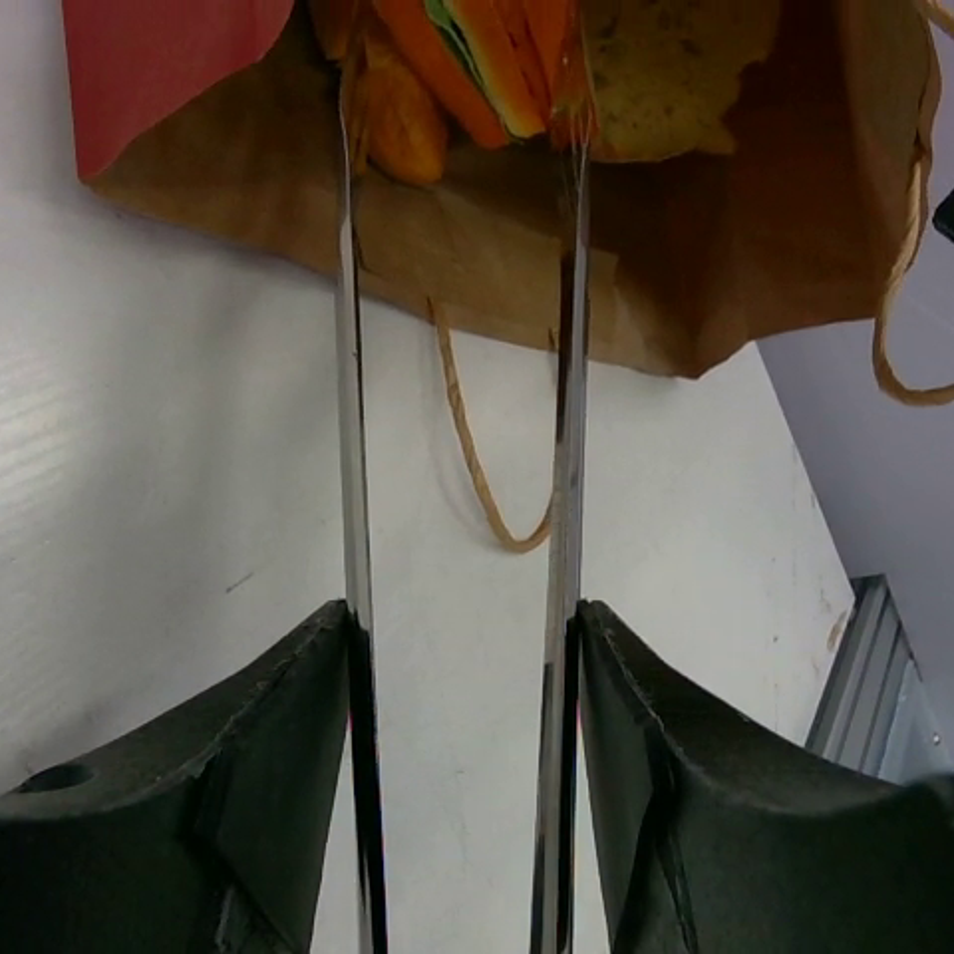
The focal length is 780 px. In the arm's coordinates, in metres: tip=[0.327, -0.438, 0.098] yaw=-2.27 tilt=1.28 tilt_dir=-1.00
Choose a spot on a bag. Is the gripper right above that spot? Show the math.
Bag: pixel (255, 94)
Going straight down, the gripper lands at: (243, 645)
Offset right in the picture ≈ -0.024 m
Offset up in the picture ≈ 0.160 m
Picture right, in the arm's axes = (cos(yaw), sin(yaw)) = (cos(-2.27), sin(-2.27)) = (-0.644, -0.765)
Picture up, in the arm's axes = (-sin(yaw), cos(yaw)) = (0.765, -0.644)
Move = offset right × picture right + offset up × picture up = -0.024 × (-0.644, -0.765) + 0.160 × (0.765, -0.644) = (0.138, -0.085) m
Goal = tip + move = (0.327, -0.438) + (0.138, -0.085) = (0.465, -0.523) m
Distance to move = √(0.138² + (-0.085)²) = 0.162 m
Lined up (within 0.02 m)? 0.162 ≥ 0.02, so no
